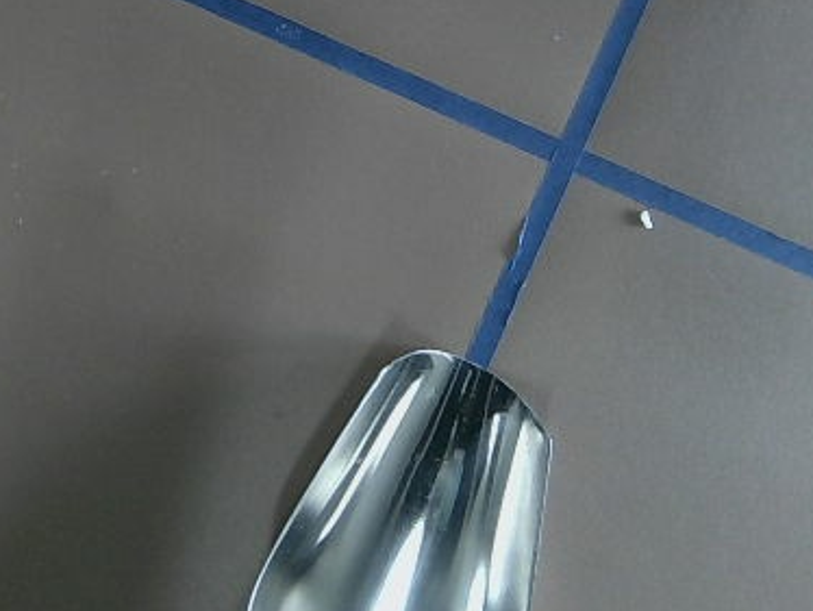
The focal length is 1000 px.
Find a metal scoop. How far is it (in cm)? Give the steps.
Pixel: (394, 583)
Edge pixels: (294, 511), (535, 549)
Apparent span = sqrt((535 - 294)**2 + (549 - 511)**2) = 244 px
True span ~ 9.2 cm
Depth = focal length * true span / apparent span = 1000 * 9.2 / 244 = 37.7 cm
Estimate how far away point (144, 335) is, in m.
0.39
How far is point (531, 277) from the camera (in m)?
0.40
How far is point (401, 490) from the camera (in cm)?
37.0
